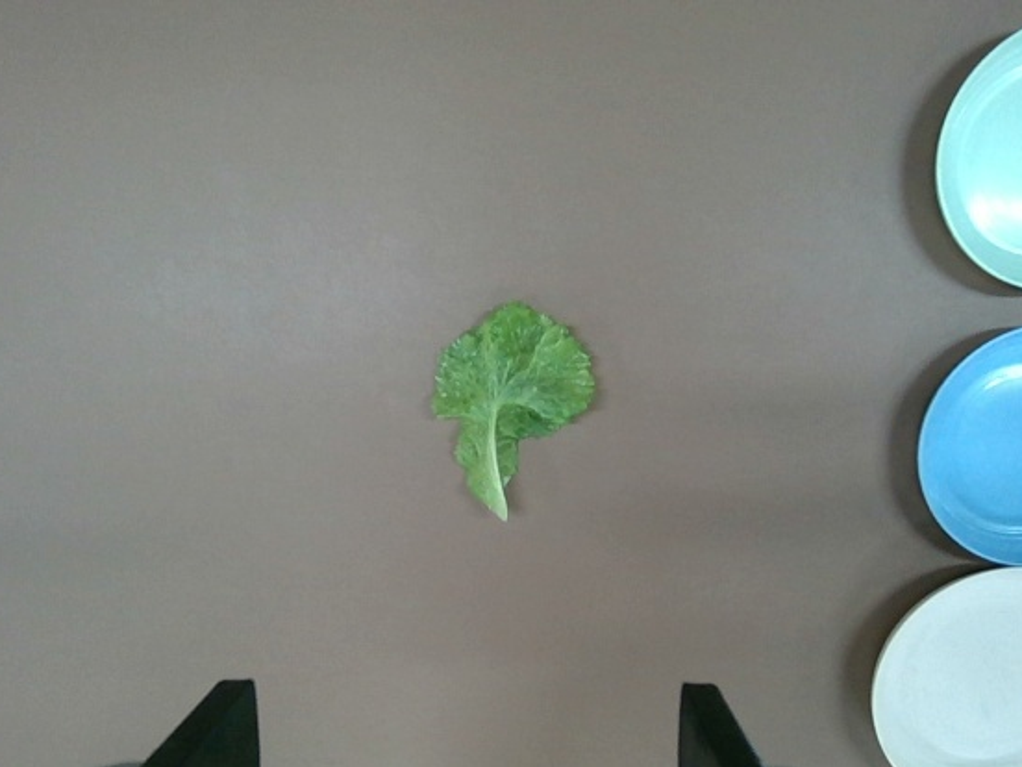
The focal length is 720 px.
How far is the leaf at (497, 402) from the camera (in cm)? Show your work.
True span: about 13.9 cm
Edges: (457, 458), (556, 322)
Span in pixels = sqrt((556 - 457)^2 + (458 - 322)^2) = 168 px
Depth = focal length * true span / span in pixels = 720 * 13.9 / 168 = 59.6 cm
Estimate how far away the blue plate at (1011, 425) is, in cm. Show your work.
True span: about 19.0 cm
Edges: (1009, 334), (1009, 564)
Span in pixels = 564 - 334 = 230 px
Depth = focal length * true span / span in pixels = 720 * 19.0 / 230 = 59.5 cm
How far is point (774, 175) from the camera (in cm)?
56.3
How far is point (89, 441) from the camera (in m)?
0.61
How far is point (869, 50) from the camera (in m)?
0.55
